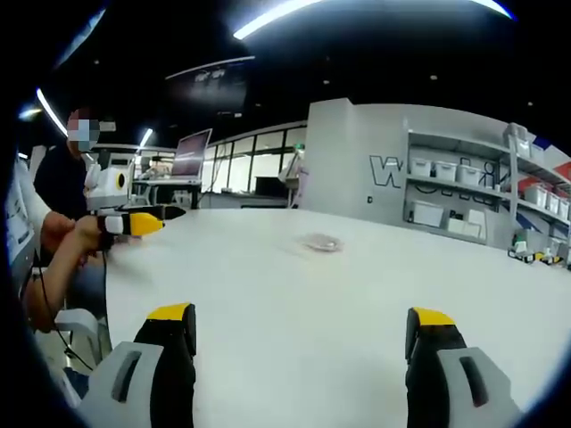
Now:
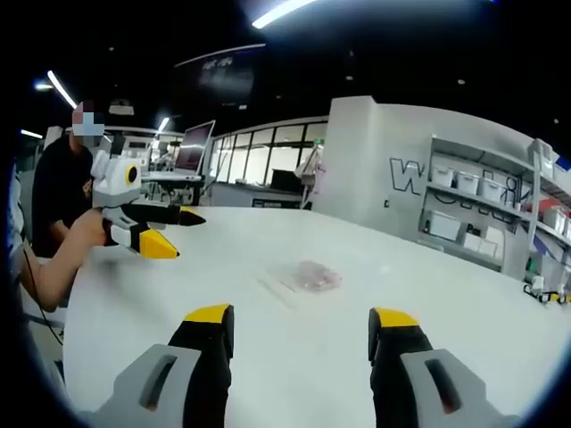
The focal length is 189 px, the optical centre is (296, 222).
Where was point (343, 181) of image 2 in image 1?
[325, 182]
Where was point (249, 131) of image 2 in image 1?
[229, 141]
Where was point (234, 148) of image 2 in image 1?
[215, 159]
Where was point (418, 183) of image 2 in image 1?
[398, 176]
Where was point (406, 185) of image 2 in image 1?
[387, 180]
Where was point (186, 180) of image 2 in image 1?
[188, 184]
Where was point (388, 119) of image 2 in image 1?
[365, 119]
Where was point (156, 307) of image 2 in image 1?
[204, 268]
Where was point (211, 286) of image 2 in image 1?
[244, 254]
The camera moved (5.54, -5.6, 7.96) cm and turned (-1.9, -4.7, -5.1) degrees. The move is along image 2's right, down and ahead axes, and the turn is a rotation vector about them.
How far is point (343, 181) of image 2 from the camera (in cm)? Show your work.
In image 1: (325, 182)
Lens distortion: small
With the camera's turn undone = (325, 182) rotated by (1.9, 4.7, 5.1) degrees = (345, 178)
Parallax in y = 178 − 181 = -3 px, too small to triangulate
Depth ≈ 297.7 cm
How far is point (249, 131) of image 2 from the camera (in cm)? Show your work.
In image 1: (229, 141)
Lens distortion: too large to triangulate
Depth ≈ 513.9 cm
